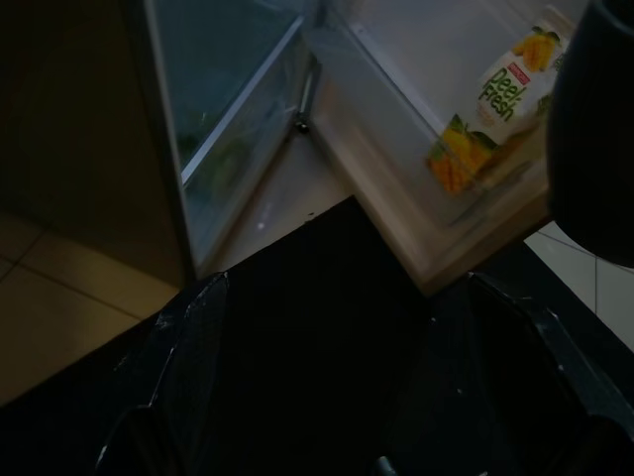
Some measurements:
The point at <550, 22> nearer to the lens than the point at <590, 296>?
a) Yes
b) No
a

Please tell me whether the point at <326, 196> or the point at <519, 113> is farther from the camera.
a) the point at <326, 196>
b) the point at <519, 113>
a

What's the z-distance of the point at <529, 173> from the camera?
a) 18.2 inches
b) 28.5 inches
a

What's the length of the vector from the point at <255, 78> to the point at <590, 296>?
a) 89.7 inches
b) 55.4 inches
c) 34.2 inches
c

When you look at this picture and think about how far things are from the camera, which would you say is nearer, the point at <255, 78> or the point at <503, 56>?
a) the point at <503, 56>
b) the point at <255, 78>
a

